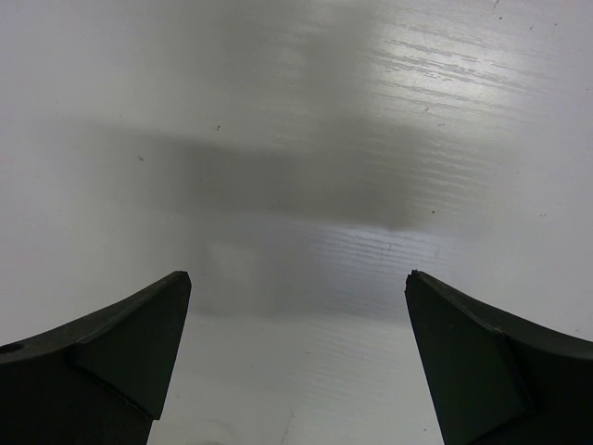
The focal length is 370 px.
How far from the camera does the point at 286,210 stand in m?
0.171

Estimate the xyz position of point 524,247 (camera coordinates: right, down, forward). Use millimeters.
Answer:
(103, 10, 168)

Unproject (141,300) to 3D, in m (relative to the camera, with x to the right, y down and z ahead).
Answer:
(-0.048, 0.022, 0.108)

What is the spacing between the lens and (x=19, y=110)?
0.163 m

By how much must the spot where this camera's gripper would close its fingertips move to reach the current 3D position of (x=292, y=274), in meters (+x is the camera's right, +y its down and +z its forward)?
(-0.003, 0.003, 0.036)

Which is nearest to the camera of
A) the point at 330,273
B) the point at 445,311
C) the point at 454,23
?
the point at 445,311

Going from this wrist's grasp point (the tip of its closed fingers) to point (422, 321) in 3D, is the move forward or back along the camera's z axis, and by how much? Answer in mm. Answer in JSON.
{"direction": "back", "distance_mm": 19}

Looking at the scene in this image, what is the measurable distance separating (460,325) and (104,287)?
0.183 metres

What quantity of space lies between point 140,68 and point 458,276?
0.563 ft

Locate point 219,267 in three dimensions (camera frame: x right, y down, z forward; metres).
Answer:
(-0.043, 0.021, 0.187)

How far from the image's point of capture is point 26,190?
0.180 meters

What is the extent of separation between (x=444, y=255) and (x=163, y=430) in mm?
216

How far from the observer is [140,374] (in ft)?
0.337

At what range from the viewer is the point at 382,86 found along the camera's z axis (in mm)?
146

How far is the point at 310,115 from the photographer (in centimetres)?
15.3

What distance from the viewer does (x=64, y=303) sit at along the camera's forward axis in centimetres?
20.7

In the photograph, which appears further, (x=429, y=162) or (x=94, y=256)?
(x=94, y=256)

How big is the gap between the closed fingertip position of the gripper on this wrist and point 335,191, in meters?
0.045

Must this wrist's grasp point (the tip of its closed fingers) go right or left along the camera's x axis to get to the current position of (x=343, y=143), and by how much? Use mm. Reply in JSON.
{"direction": "right", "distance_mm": 20}

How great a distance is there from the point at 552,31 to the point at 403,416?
0.207 meters

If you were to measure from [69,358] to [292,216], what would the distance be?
113 millimetres

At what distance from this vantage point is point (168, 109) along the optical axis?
15.7cm

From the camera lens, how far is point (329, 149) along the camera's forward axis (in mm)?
158

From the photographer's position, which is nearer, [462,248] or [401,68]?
[401,68]

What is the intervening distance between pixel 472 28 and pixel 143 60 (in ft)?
0.428

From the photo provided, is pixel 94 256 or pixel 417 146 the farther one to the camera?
pixel 94 256

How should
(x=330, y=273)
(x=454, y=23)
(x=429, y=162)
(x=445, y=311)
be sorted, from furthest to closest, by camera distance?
(x=330, y=273)
(x=429, y=162)
(x=454, y=23)
(x=445, y=311)
